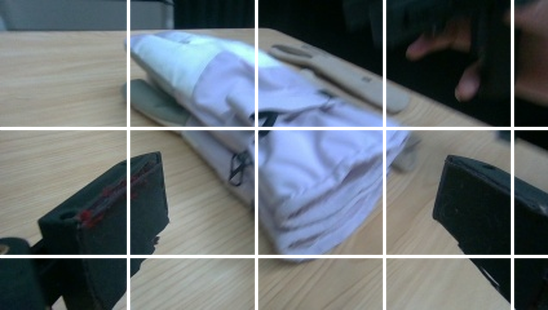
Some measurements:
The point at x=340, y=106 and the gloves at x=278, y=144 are 0.062 m apart.
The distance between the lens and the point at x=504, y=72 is 0.208 m.
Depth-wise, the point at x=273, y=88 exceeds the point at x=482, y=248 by 0.119 m.
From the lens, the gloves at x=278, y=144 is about 0.156 m away.
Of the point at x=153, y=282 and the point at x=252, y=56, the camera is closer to the point at x=153, y=282.
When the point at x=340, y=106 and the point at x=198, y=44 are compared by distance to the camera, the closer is the point at x=340, y=106.
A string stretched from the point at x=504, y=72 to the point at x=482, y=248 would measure 0.198 m.
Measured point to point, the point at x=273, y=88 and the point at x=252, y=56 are 0.069 m apart.
